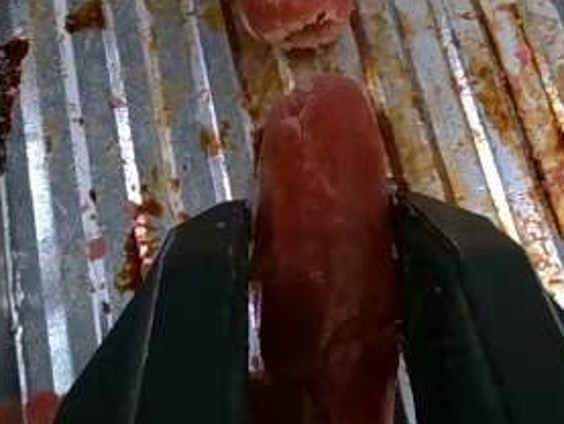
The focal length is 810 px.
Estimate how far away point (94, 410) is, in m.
0.064
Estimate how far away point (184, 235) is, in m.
0.087
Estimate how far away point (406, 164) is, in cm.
12.1
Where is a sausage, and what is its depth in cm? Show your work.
Position in the image: (318, 343)
Opposite edges: (262, 359), (396, 361)
Size in pixels = √((396 - 262)² + (361 - 359)²) = 134 px
Physical size ≈ 1.5 cm
Distance = focal length × physical size / size in pixels = 810 × 1.5 / 134 = 9.1 cm
